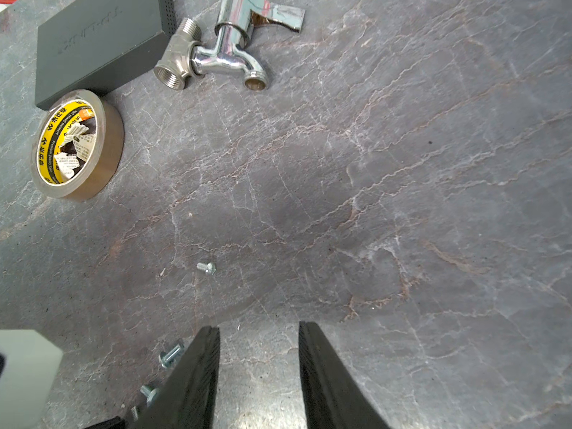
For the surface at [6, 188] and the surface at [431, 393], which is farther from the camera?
It would be the surface at [6, 188].
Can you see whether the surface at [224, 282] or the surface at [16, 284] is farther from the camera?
The surface at [16, 284] is the more distant one.
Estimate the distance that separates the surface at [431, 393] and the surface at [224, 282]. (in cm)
~13.1cm
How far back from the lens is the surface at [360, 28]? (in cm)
18.1cm.
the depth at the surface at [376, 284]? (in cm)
15.2cm from the camera.
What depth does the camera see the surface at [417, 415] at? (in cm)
Around 13.8cm.
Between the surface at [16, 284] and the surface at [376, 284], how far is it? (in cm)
Around 33.4cm, point to point.
